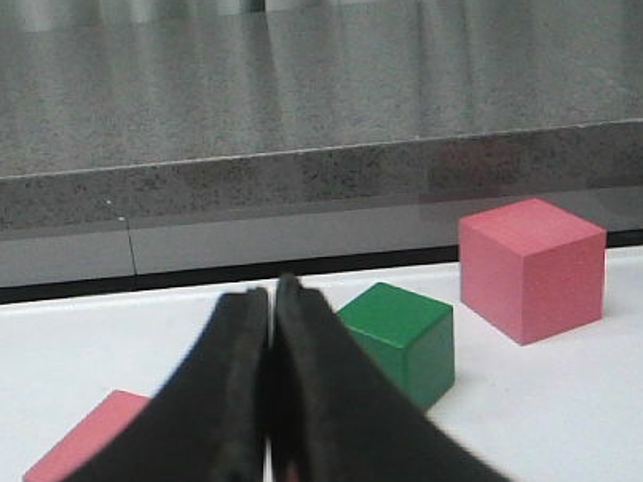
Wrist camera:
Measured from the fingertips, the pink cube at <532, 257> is 0.361 m away.
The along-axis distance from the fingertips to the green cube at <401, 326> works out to 0.249 m.
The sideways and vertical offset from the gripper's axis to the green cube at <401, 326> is 0.071 m right and 0.147 m down.
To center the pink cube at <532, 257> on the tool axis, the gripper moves 0.152 m right and 0.134 m down.
